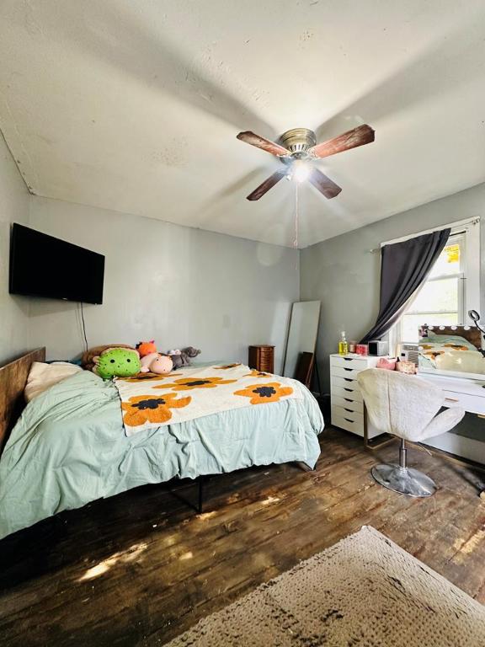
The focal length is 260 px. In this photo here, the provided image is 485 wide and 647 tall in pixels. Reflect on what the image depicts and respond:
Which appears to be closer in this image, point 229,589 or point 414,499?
point 229,589

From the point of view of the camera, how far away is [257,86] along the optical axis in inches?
58.6

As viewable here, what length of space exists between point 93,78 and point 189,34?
2.04 ft

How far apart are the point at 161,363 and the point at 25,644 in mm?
2051

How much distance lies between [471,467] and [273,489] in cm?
182

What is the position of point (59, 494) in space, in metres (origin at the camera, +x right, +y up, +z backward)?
(-0.96, -0.90, -1.36)

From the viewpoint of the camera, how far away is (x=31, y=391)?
1.83 meters

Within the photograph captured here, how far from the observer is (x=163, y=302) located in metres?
3.48

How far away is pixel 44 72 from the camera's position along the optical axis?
1.42 m

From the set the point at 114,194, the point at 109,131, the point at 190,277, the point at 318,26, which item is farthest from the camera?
the point at 190,277

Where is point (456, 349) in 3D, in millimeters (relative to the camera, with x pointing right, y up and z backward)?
(2117, -254, -2566)

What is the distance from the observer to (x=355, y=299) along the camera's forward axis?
3686 millimetres

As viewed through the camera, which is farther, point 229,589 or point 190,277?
point 190,277

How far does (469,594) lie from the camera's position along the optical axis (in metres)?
1.23

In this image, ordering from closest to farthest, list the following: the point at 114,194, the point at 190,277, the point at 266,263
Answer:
the point at 114,194, the point at 190,277, the point at 266,263

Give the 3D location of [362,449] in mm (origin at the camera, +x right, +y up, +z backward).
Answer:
(1220, -1280, -2641)

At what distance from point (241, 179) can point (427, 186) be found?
1839 mm

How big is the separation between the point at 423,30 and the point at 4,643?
3.19 m

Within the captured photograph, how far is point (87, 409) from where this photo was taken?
159cm

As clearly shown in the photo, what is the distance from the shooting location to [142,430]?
160cm

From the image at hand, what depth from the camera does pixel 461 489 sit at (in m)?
2.02

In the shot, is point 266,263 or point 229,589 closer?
point 229,589

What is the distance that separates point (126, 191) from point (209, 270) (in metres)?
1.46
